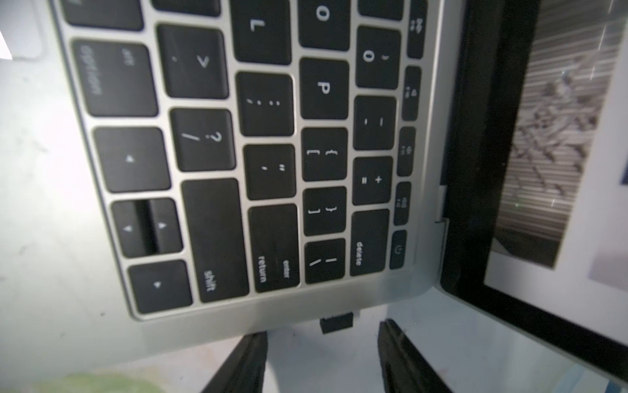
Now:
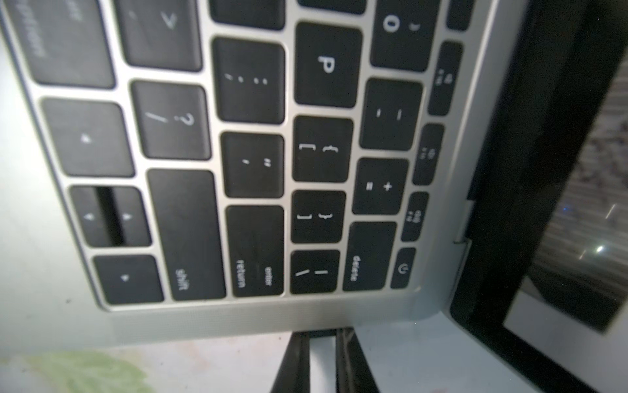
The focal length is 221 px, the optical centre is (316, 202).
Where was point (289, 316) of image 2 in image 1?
[306, 305]
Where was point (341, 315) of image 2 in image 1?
[351, 300]
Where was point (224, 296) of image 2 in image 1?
[247, 293]
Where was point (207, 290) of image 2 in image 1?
[232, 289]
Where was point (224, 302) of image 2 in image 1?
[248, 298]
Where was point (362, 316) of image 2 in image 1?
[369, 298]
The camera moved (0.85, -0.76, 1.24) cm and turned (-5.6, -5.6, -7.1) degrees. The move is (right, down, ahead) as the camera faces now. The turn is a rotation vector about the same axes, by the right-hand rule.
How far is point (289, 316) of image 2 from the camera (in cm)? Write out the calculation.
Same point in image 1: (306, 305)
Lens distortion: small, but non-square pixels can throw off triangulation
Depth by eye ≈ 7.6 cm
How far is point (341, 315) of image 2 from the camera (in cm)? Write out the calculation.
Same point in image 1: (351, 300)
Lens distortion: small, but non-square pixels can throw off triangulation
Depth by eye ≈ 7.9 cm
